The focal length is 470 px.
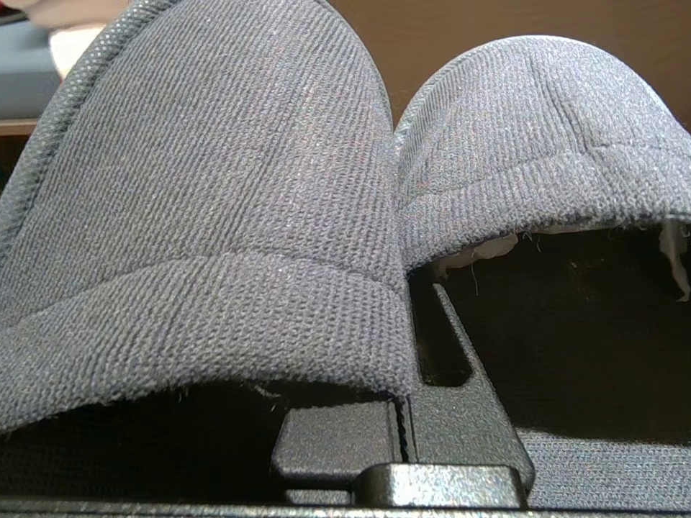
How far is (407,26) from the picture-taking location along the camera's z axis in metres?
1.151

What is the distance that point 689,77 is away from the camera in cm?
120.2

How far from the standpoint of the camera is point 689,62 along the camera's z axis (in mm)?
1179

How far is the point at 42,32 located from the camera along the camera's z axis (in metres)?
0.834

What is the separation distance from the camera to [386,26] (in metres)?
1.156

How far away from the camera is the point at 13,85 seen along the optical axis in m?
0.772
